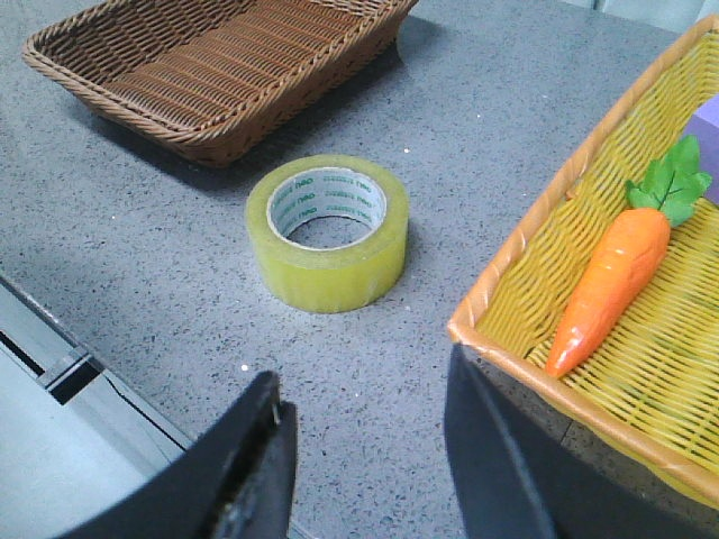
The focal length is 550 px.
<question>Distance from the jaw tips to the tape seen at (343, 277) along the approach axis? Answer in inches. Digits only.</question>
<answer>8.8</answer>
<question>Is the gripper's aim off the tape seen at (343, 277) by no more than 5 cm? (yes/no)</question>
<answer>no</answer>
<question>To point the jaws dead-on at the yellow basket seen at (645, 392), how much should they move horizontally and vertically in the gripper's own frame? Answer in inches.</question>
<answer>right 6.4 and down 4.6</answer>
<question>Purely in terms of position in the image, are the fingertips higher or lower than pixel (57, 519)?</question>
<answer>higher</answer>
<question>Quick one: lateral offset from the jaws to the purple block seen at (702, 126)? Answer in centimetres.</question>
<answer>right 23.4</answer>
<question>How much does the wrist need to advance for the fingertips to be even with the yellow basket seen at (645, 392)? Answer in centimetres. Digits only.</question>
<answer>17.8</answer>
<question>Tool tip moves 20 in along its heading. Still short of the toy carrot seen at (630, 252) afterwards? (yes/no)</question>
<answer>no</answer>
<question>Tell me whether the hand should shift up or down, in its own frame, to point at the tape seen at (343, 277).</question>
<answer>down</answer>
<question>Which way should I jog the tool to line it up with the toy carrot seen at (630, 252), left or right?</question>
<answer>right</answer>
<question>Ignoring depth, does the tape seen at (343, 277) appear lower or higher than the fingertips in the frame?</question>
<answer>higher</answer>
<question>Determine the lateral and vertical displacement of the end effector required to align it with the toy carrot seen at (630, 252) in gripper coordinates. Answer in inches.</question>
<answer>right 6.6 and down 1.9</answer>
